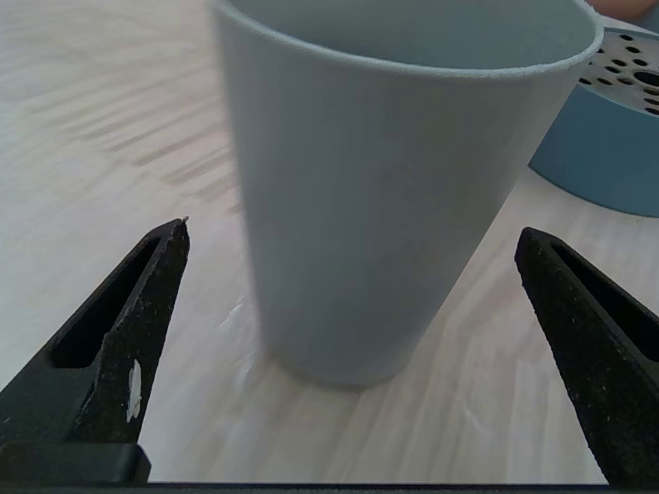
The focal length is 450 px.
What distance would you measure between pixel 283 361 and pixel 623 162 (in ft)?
0.644

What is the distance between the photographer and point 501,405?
16.0 centimetres

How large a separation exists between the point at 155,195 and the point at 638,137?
0.241m

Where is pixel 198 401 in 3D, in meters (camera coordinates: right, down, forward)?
(-0.045, 0.053, 0.152)

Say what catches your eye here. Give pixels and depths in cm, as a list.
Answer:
- cup (381,185): 8.9 cm
- drip tray (648,151): 22.2 cm

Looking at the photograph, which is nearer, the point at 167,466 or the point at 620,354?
the point at 620,354

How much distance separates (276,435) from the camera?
145mm

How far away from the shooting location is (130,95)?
30.9 centimetres

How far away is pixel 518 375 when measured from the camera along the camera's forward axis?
170 millimetres

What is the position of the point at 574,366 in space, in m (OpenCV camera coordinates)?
(0.053, 0.026, 0.099)

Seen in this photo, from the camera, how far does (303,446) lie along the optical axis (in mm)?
143

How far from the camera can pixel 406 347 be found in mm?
151

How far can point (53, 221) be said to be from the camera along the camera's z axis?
21.2 cm

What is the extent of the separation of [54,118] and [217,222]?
0.494ft

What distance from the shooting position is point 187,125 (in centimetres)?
28.7

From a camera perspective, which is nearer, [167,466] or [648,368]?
[648,368]

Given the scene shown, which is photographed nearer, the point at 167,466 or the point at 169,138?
the point at 167,466

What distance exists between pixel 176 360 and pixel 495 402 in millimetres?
116
